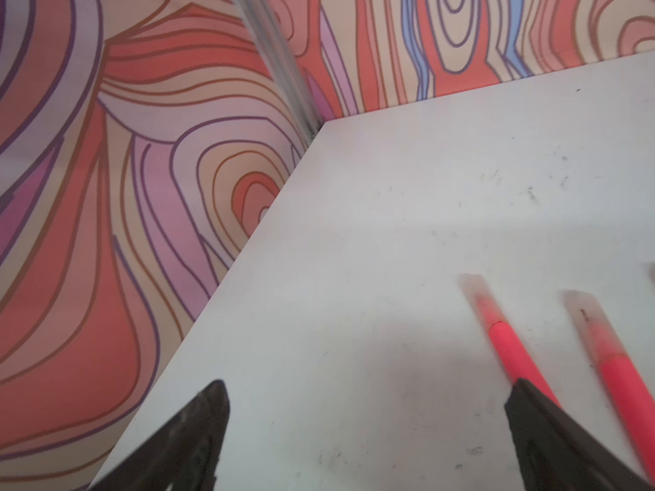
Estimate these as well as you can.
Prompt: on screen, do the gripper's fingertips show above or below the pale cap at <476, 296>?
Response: below

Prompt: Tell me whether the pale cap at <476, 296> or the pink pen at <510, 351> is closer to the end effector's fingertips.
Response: pink pen

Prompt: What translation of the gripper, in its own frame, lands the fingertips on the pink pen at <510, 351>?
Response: 8.3 cm right / 4.7 cm down / 6.1 cm forward

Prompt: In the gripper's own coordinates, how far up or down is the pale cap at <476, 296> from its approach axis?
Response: 4.2 cm down

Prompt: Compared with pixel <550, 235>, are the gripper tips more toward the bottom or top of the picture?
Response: bottom

